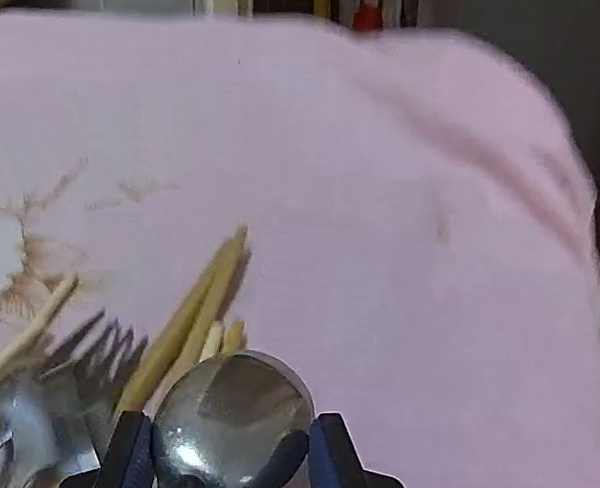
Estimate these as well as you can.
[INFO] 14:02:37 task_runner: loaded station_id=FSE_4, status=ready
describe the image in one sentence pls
A gripper is over a pink cloth-covered surface with shiny metal cutlery and wooden sticks that look like chopsticks.
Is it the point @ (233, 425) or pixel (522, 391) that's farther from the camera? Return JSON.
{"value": "pixel (522, 391)"}
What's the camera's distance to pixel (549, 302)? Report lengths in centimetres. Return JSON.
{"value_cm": 20.8}
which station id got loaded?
FSE_4
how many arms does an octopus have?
An octopus has eight arms.
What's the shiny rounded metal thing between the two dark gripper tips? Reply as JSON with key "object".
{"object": "spoon"}
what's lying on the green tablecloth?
The cloth is pink, not green, and it has metal cutlery and wooden sticks on it.
